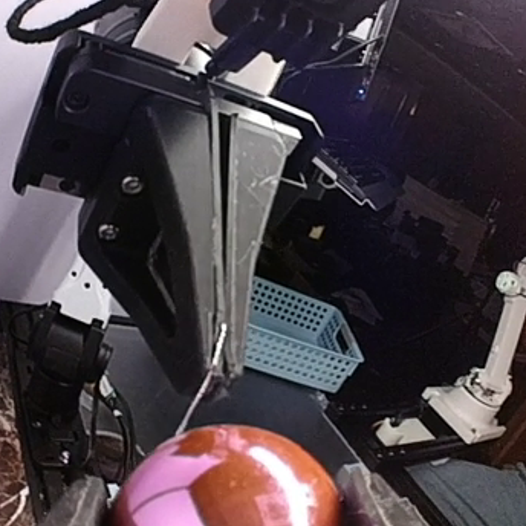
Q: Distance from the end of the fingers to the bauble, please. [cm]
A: 1.8 centimetres
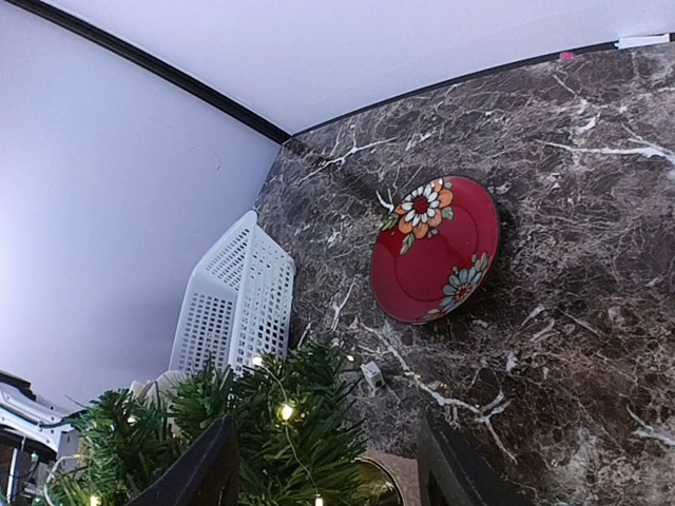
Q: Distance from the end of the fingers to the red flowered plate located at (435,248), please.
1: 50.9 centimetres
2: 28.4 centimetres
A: 2
